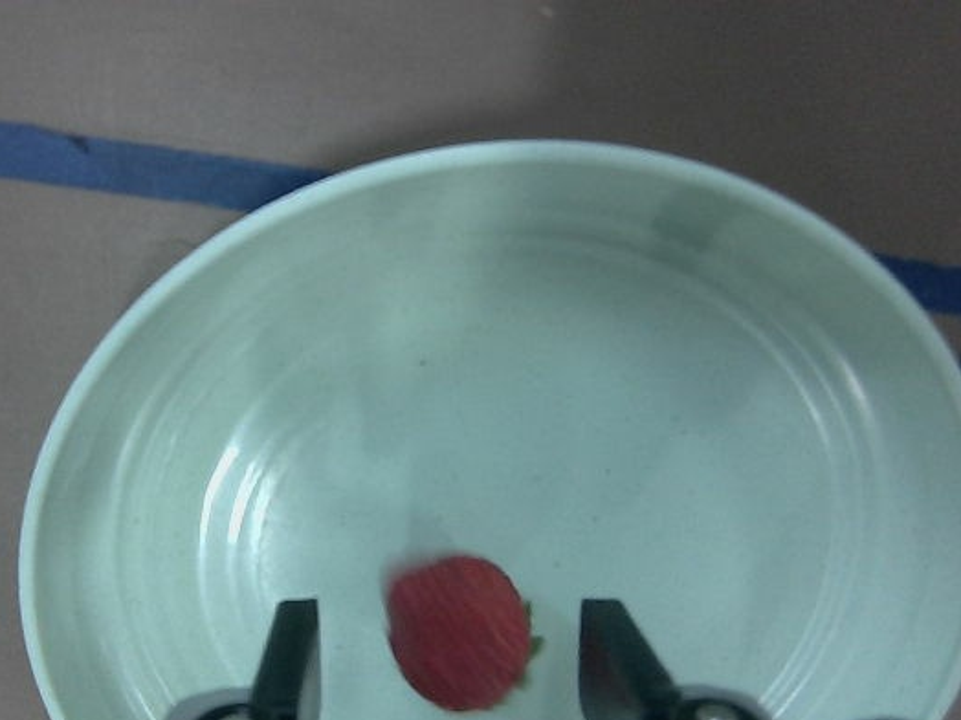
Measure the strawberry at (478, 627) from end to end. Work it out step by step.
Real span: about 3.3 cm
Edge pixels: (395, 656), (529, 611)
Span in pixels = sqrt((529 - 395)^2 + (656 - 611)^2) = 141 px
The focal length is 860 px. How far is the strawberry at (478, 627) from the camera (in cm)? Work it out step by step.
Depth = focal length * real span / span in pixels = 860 * 3.3 / 141 = 20.1 cm
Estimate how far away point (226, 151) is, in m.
0.16
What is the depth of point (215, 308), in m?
0.15
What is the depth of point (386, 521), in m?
0.19
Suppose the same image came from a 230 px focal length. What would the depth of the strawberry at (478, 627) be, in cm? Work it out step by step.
Depth = focal length * real span / span in pixels = 230 * 3.3 / 141 = 5.4 cm
